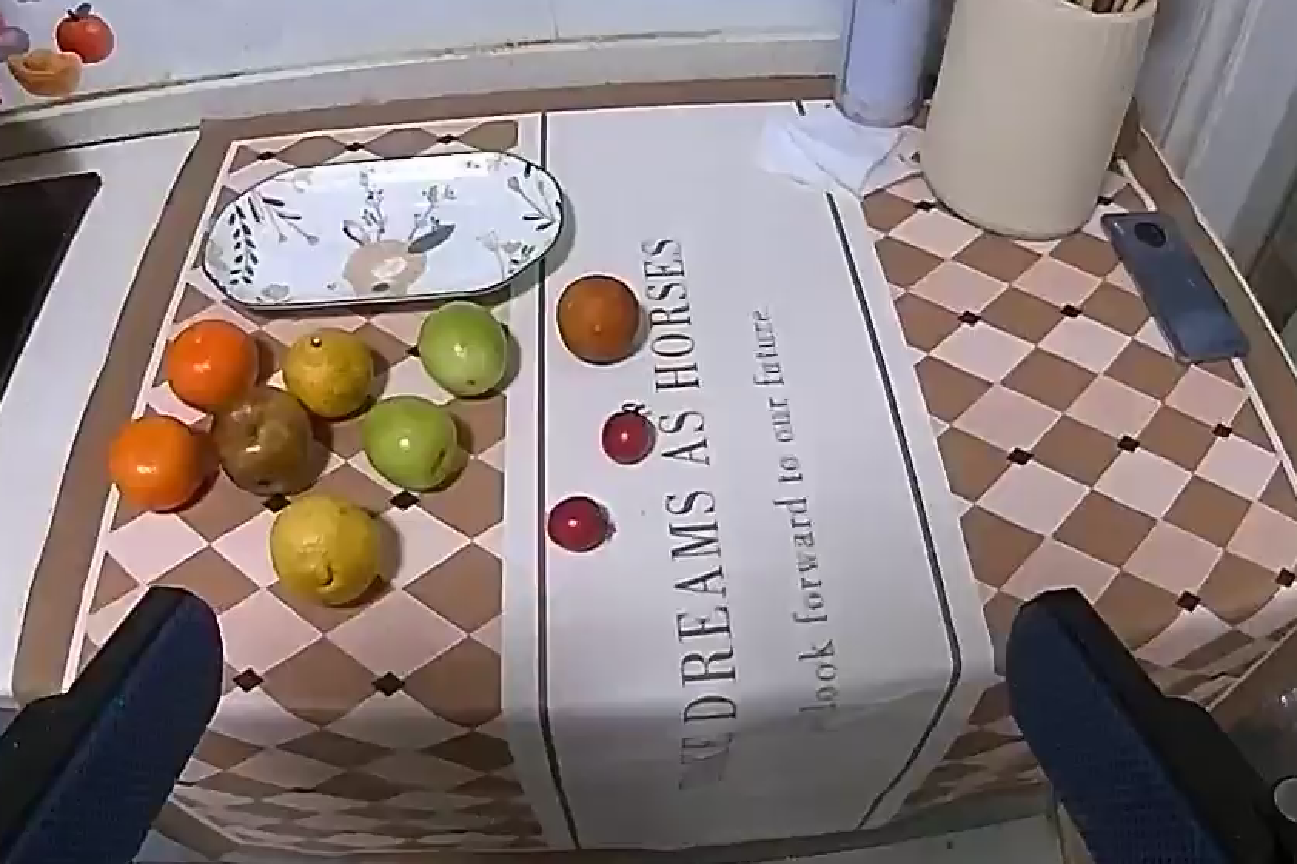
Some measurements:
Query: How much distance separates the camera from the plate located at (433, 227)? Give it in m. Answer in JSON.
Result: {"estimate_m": 0.710}
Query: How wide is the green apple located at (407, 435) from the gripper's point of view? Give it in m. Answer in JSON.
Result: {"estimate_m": 0.057}
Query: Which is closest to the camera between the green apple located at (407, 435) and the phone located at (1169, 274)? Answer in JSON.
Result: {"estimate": "green apple"}
